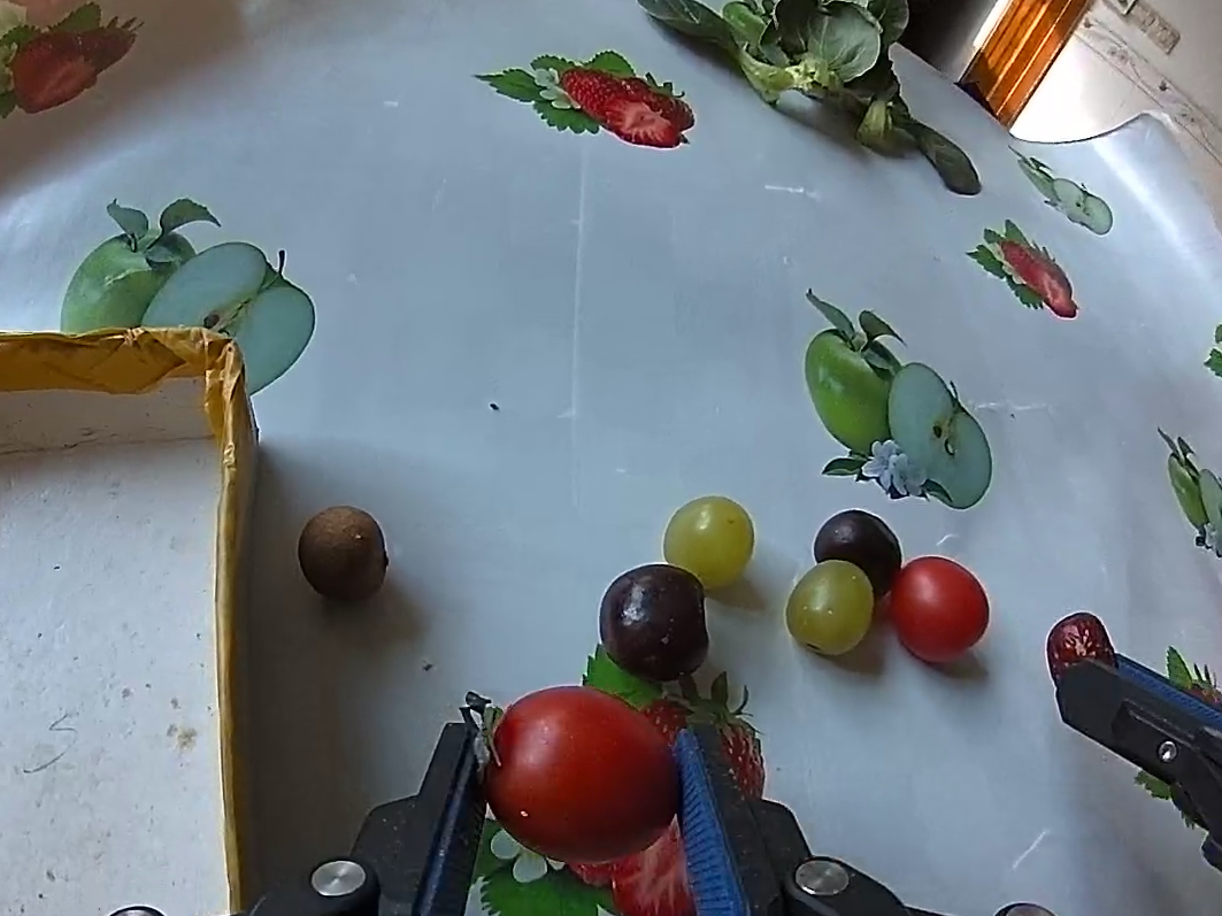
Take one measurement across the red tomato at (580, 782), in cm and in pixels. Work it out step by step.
Actual span ≈ 3.0 cm
Edges: (572, 686), (587, 863)
Apparent span = √((587 - 572)² + (863 - 686)²) = 178 px
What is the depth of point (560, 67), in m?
0.249
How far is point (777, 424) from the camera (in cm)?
22.0
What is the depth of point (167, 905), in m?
0.120
